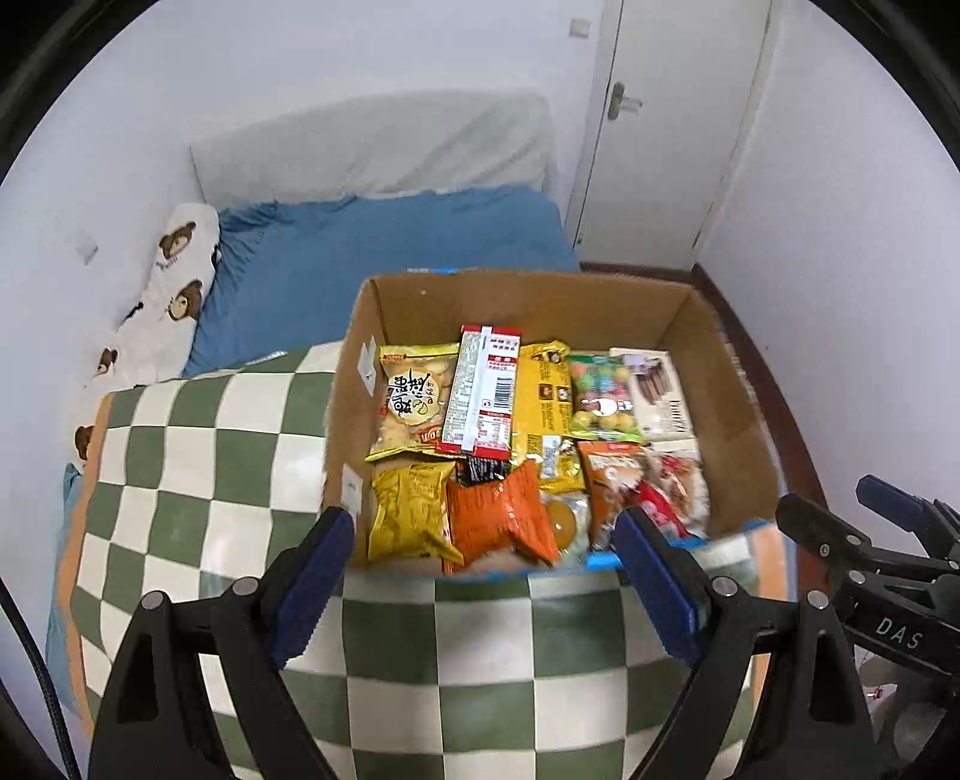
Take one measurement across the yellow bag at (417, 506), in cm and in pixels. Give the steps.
Real size ≈ 7.9 cm
Edges: (415, 557), (420, 461)
Size in pixels = √((420 - 415)² + (557 - 461)²) = 96 px
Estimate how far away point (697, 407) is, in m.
0.339
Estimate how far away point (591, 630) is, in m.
0.264
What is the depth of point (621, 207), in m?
1.596
